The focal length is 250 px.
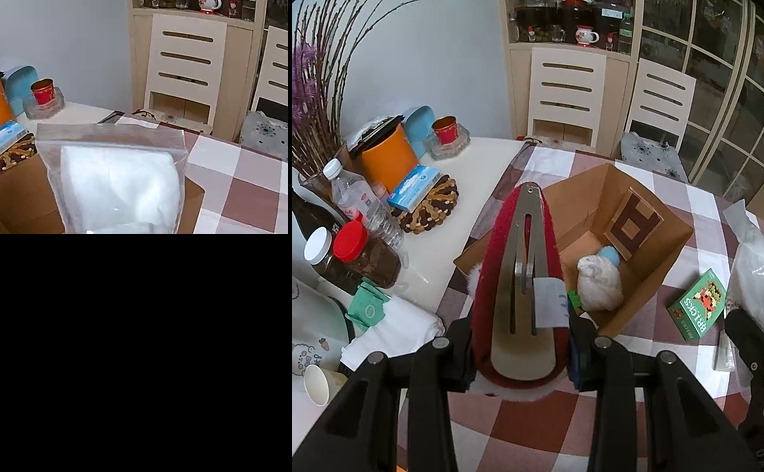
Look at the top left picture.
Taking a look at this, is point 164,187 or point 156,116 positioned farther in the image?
point 156,116

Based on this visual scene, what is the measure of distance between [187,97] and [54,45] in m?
0.653

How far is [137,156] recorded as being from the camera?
11.0cm

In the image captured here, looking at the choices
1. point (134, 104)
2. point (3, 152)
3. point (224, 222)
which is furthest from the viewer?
point (134, 104)

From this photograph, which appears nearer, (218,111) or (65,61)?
(65,61)

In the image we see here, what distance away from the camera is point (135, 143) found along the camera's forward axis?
119mm

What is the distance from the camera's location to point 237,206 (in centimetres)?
41.3

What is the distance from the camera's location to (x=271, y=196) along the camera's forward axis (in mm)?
428

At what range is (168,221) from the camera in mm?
98

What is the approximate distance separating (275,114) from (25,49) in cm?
127.9

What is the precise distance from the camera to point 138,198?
0.099 metres

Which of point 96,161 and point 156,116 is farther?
point 156,116

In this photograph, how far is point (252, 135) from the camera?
1.094 metres

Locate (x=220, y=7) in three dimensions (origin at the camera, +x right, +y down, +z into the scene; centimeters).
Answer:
(35.2, -52.9, 105.4)

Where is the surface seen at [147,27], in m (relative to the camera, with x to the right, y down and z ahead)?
(0.021, -0.470, 1.244)

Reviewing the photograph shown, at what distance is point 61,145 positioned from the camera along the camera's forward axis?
108mm

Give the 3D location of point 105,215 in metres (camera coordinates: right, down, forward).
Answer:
(-0.015, 0.038, 0.092)

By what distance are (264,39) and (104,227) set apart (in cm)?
134.5

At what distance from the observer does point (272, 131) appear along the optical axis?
1132mm

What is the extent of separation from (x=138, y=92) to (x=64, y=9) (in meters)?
0.702

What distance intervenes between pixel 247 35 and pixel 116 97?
0.748 metres

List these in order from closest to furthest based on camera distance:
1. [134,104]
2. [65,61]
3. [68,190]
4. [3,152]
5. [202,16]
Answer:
[68,190]
[3,152]
[65,61]
[202,16]
[134,104]

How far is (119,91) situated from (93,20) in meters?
0.447
